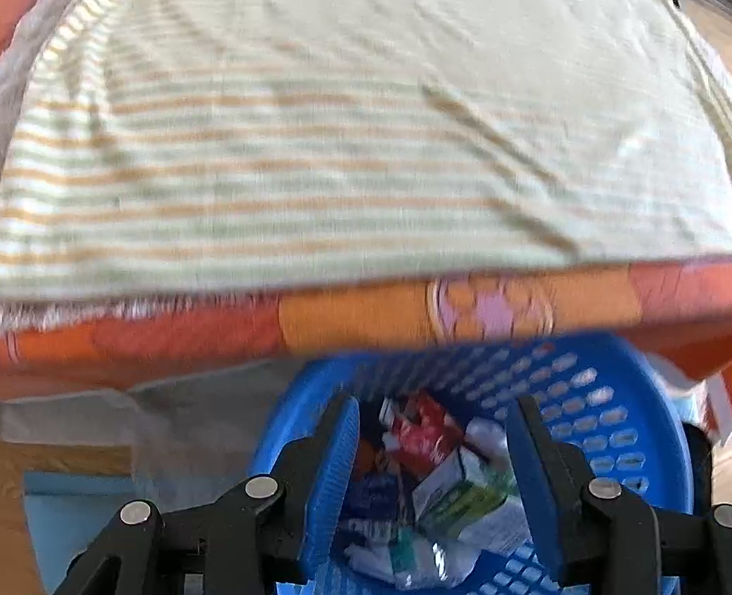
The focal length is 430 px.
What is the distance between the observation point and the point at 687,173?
208mm

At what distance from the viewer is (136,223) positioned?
0.151 metres

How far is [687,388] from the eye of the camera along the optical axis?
36.8cm

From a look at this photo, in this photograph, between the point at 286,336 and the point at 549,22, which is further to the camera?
the point at 549,22

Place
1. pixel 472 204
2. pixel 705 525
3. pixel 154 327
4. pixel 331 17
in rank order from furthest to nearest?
pixel 331 17 > pixel 472 204 > pixel 154 327 > pixel 705 525

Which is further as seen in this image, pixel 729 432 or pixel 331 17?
pixel 729 432

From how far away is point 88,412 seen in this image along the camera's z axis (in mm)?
408

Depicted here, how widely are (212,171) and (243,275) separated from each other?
0.154 feet

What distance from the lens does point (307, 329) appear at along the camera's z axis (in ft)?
0.497

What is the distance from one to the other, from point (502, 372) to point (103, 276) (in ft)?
0.889

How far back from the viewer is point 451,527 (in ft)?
1.006

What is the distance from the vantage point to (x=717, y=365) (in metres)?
0.329

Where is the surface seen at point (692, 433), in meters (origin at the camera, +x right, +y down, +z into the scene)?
(0.399, 0.173, 0.406)

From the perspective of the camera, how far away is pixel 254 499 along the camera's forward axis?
76 mm

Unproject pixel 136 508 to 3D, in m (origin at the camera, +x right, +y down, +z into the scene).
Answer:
(-0.048, 0.042, 0.071)

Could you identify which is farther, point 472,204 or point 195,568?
point 472,204

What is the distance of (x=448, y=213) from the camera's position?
170mm

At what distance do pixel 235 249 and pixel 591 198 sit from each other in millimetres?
162

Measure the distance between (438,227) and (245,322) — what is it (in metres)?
0.082

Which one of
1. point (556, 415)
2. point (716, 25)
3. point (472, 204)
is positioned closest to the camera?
point (472, 204)

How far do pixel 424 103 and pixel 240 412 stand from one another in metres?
0.358

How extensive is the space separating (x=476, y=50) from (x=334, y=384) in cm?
19.7

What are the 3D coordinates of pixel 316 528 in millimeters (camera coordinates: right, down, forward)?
(-11, 44, 74)
